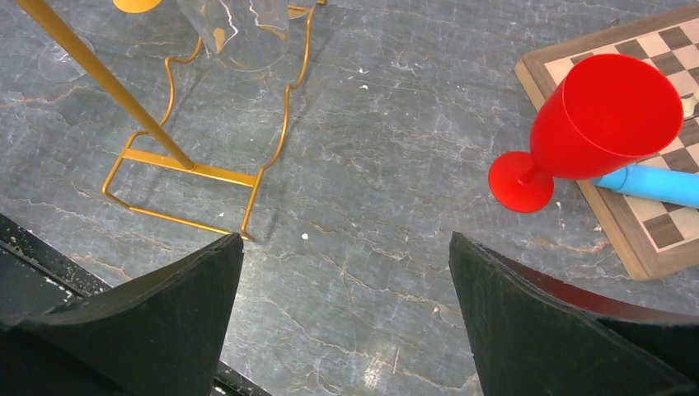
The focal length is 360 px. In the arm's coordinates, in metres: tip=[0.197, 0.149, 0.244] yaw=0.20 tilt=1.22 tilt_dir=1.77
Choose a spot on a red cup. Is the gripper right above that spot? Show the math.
Red cup: pixel (607, 121)
Going straight down, the gripper lands at: (350, 289)
Gap right in the picture ≈ 0.218 m
Gap up in the picture ≈ 0.124 m
Picture right, in the arm's axes = (cos(yaw), sin(yaw)) = (cos(0.20), sin(0.20)) = (0.980, 0.199)
Picture up, in the arm's axes = (-sin(yaw), cos(yaw)) = (-0.199, 0.980)
Move = gap right * picture right + gap up * picture up = 0.218 * (0.980, 0.199) + 0.124 * (-0.199, 0.980) = (0.189, 0.165) m
Target = tip + move = (0.197, 0.149) + (0.189, 0.165) = (0.386, 0.314) m
Length of the move = sqrt(0.189^2 + 0.165^2) = 0.251 m
Lined up (within 0.02 m)? 0.251 >= 0.02, so no
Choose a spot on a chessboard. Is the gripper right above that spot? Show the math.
Chessboard: pixel (651, 227)
Going straight down, the gripper lands at: (350, 289)
Gap right in the picture ≈ 0.314 m
Gap up in the picture ≈ 0.059 m
Picture right, in the arm's axes = (cos(yaw), sin(yaw)) = (cos(0.20), sin(0.20)) = (0.980, 0.199)
Picture up, in the arm's axes = (-sin(yaw), cos(yaw)) = (-0.199, 0.980)
Move = gap right * picture right + gap up * picture up = 0.314 * (0.980, 0.199) + 0.059 * (-0.199, 0.980) = (0.296, 0.120) m
Target = tip + move = (0.197, 0.149) + (0.296, 0.120) = (0.493, 0.269) m
Length of the move = sqrt(0.296^2 + 0.120^2) = 0.319 m
Lined up (within 0.02 m)? 0.319 >= 0.02, so no
